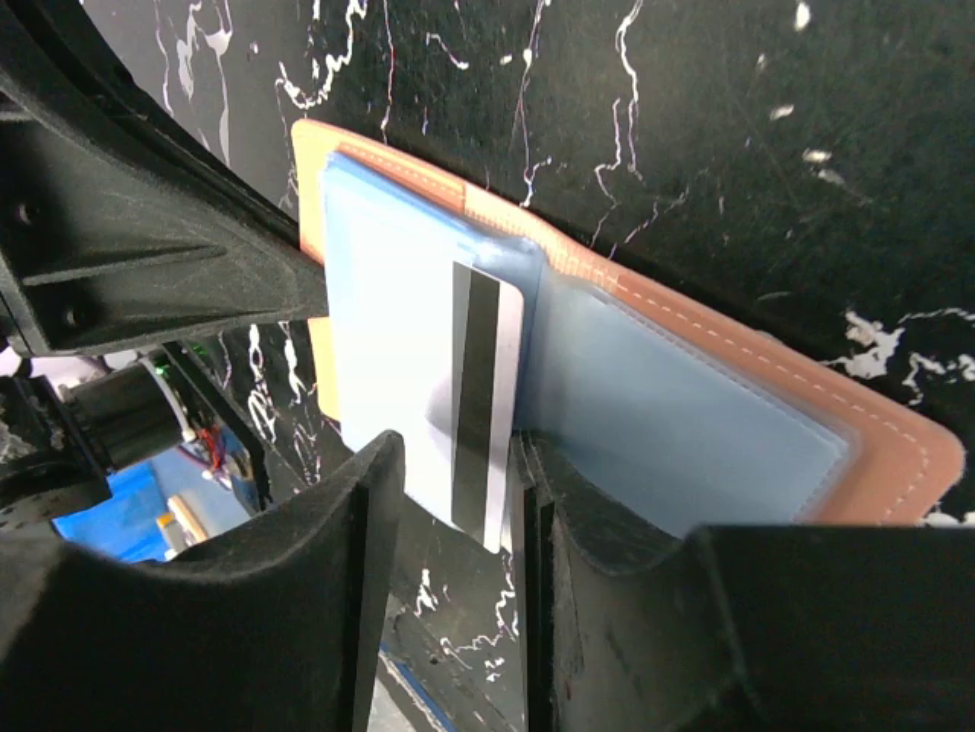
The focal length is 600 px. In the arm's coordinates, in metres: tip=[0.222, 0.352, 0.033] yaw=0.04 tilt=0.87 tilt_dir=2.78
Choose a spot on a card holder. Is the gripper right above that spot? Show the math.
Card holder: pixel (905, 458)
Spot straight below the gripper: (460, 436)
Offset right in the image ≈ 0.084 m
Offset up in the image ≈ 0.039 m (as if seen from straight overhead; perspective puts the point's pixel below the landing spot)
Image right, in the arm's axes = (cos(yaw), sin(yaw)) = (cos(0.04), sin(0.04)) = (0.999, 0.040)
Image up, in the arm's axes = (-sin(yaw), cos(yaw)) = (-0.040, 0.999)
Move = offset right · image right + offset up · image up = 0.084 · (0.999, 0.040) + 0.039 · (-0.040, 0.999) = (0.082, 0.042) m
Goal = tip + move = (0.222, 0.352) + (0.082, 0.042) = (0.304, 0.394) m
Length of the move = √(0.082² + 0.042²) = 0.092 m
Lined up (within 0.02 m)? 0.092 ≥ 0.02, so no
